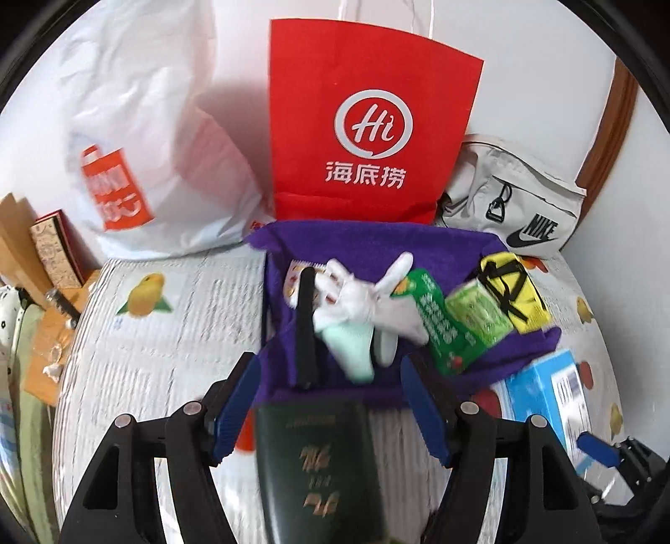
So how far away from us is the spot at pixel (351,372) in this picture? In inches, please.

7.9 inches, roughly.

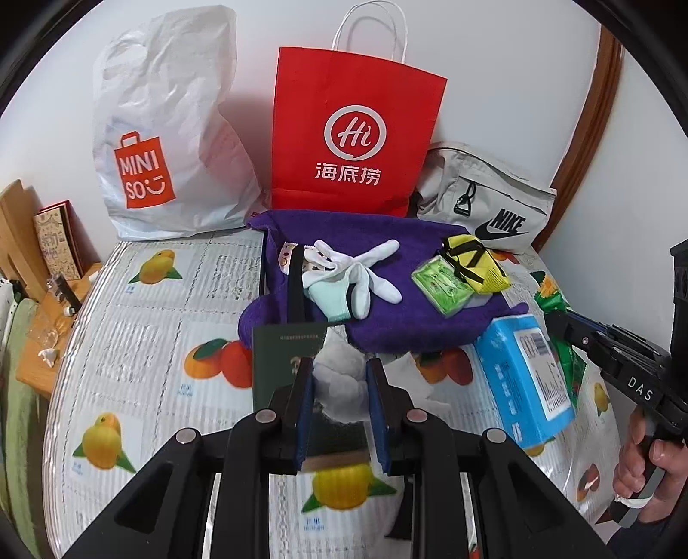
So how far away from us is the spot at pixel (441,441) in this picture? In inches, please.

2.4 inches, roughly.

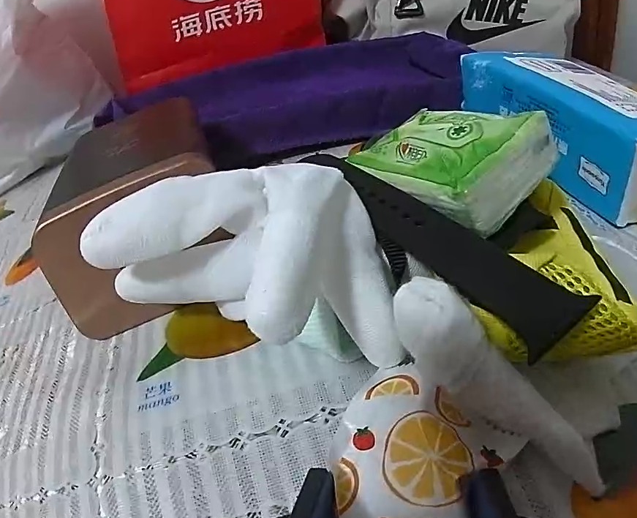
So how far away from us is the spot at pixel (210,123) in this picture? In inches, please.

10.7 inches, roughly.

